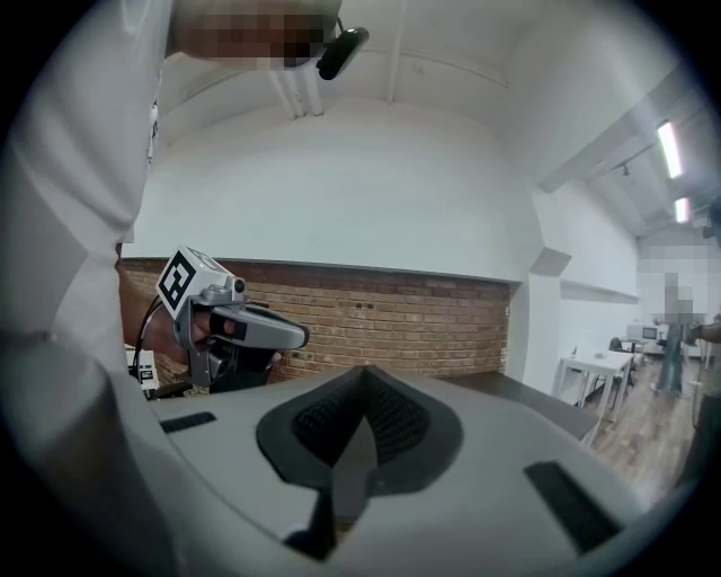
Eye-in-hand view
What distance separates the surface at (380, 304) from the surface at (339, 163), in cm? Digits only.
101.3
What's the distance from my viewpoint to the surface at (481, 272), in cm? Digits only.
95.1
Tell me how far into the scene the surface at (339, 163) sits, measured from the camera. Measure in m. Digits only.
1.039
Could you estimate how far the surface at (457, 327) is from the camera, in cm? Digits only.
104.8
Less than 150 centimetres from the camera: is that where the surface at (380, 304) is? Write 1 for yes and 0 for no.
1
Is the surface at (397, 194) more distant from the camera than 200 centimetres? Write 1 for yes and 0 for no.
0
